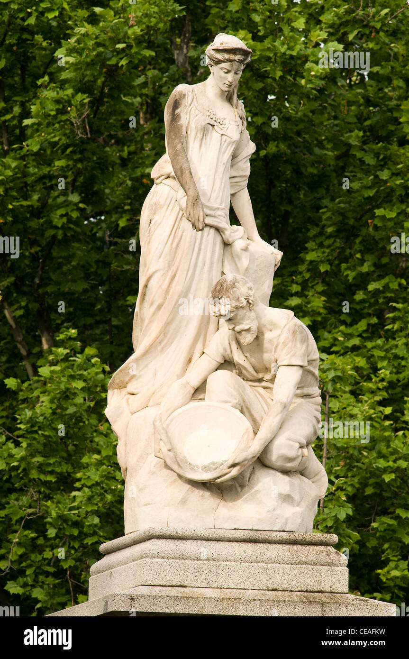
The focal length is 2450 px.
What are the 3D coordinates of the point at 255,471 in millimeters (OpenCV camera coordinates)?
(315, 875, 15058)

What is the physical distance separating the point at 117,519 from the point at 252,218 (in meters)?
7.60

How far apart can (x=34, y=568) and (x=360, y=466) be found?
3457 millimetres

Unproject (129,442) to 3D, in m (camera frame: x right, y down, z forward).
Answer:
(-0.48, 0.72, 15.66)

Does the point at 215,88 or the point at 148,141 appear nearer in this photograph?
the point at 215,88

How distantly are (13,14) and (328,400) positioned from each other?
7.32 m

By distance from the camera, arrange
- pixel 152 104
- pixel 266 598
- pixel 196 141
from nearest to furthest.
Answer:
pixel 266 598
pixel 196 141
pixel 152 104

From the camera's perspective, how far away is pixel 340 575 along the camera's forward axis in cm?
1458

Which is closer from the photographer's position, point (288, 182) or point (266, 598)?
point (266, 598)

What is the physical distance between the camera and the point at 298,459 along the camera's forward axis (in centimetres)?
1520

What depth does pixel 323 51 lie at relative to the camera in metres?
26.8

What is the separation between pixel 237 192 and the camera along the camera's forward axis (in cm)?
1726

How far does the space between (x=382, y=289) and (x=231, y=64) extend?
38.0 feet

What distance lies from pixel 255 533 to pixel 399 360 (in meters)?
12.0

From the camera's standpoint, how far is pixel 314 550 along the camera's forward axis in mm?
14636

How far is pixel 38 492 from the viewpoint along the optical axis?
82.0 feet

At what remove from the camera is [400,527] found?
2389 centimetres

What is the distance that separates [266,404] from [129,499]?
1080 mm

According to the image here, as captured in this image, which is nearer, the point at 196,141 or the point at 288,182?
the point at 196,141

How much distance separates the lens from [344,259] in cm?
2898

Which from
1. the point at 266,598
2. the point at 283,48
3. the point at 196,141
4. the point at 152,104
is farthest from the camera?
the point at 152,104

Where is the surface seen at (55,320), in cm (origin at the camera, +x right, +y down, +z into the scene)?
(-180, -11, 2949)

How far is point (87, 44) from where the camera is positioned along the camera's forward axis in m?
27.0
